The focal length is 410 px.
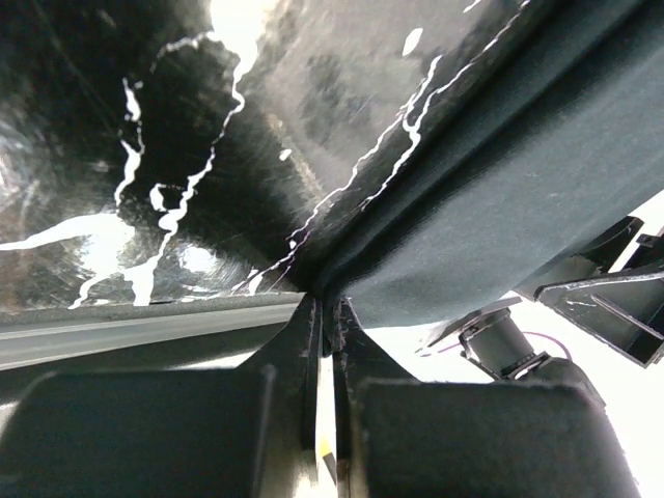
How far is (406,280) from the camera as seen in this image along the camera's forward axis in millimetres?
157

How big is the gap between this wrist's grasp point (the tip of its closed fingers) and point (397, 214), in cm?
4.8

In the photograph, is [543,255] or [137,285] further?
[543,255]

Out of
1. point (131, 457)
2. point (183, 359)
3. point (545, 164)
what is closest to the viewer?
point (131, 457)

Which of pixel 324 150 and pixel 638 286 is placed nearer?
pixel 324 150

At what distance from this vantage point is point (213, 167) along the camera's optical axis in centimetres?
7.2

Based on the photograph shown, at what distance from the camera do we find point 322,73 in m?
0.07

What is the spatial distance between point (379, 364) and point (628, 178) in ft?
0.52

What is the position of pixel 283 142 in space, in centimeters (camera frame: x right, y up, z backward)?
(-0.9, 2.1, -7.6)

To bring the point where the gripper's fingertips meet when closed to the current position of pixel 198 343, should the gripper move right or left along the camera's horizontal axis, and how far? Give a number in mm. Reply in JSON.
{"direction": "left", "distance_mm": 49}

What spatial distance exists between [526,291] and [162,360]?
275 millimetres

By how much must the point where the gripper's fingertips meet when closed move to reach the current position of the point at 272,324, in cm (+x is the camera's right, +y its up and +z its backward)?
(-2.5, -1.2, -3.1)

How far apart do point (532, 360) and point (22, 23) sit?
0.51 m

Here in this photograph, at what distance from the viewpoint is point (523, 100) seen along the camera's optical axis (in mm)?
95

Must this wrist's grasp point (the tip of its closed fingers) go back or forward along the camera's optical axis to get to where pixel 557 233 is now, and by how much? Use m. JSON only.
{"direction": "forward", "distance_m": 0.046}

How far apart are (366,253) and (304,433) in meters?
0.08

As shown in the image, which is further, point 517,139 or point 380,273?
point 380,273

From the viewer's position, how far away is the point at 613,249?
1.055 ft

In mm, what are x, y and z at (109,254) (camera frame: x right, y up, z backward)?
(-44, 0, -78)

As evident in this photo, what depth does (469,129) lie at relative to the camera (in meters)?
0.10

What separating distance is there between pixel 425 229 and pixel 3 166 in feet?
0.33

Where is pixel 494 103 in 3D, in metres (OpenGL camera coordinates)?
(0.038, 0.035, -0.095)

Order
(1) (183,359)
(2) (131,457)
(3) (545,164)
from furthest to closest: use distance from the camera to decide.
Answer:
(1) (183,359), (3) (545,164), (2) (131,457)

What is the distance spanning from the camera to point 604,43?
0.09 metres

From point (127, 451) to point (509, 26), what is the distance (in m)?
0.09

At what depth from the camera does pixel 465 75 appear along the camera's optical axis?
0.09 meters

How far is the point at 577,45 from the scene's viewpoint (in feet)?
0.28
